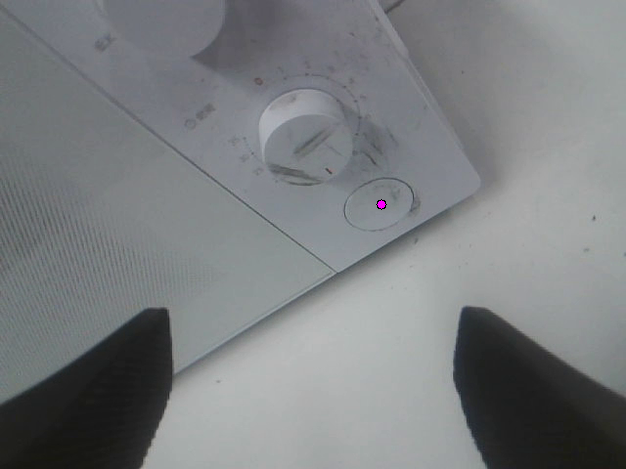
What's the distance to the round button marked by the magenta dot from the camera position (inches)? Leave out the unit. 9.5
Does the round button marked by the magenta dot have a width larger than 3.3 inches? no
